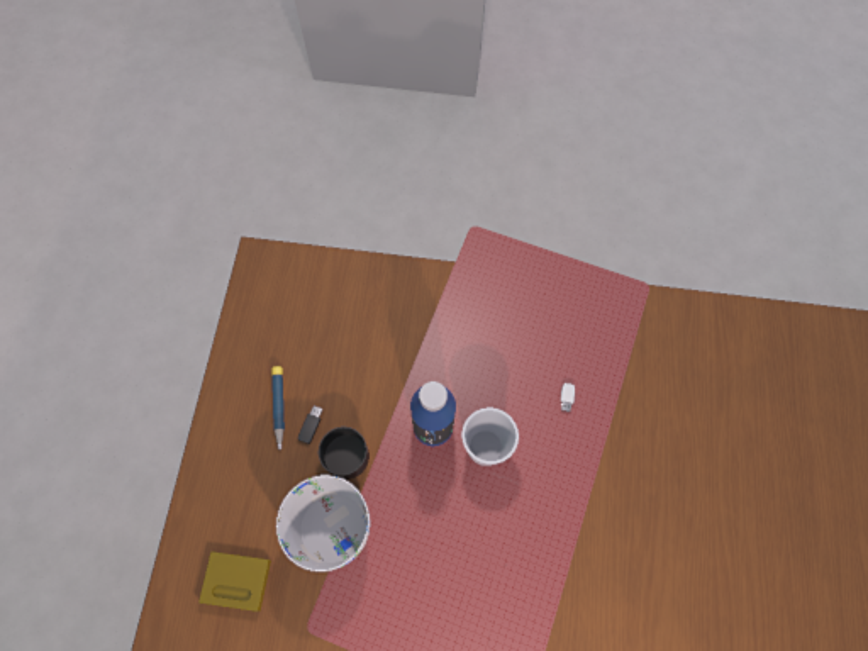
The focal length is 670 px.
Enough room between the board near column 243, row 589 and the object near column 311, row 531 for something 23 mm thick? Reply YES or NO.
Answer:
YES.
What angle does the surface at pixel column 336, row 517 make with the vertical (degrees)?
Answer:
90°.
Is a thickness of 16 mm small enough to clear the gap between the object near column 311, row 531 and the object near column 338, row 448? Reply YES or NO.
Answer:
NO.
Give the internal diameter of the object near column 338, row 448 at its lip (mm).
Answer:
58 mm.
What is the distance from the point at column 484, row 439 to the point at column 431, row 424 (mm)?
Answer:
131 mm.
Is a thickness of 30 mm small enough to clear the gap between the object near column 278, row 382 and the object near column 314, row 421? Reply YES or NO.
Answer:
NO.
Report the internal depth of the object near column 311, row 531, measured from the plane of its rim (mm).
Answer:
86 mm.
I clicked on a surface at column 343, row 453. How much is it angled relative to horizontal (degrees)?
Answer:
0°.
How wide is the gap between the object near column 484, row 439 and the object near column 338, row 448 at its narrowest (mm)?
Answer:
120 mm.
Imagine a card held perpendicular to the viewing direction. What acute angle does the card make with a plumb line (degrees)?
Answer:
69°.
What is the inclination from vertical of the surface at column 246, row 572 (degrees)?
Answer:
90°.
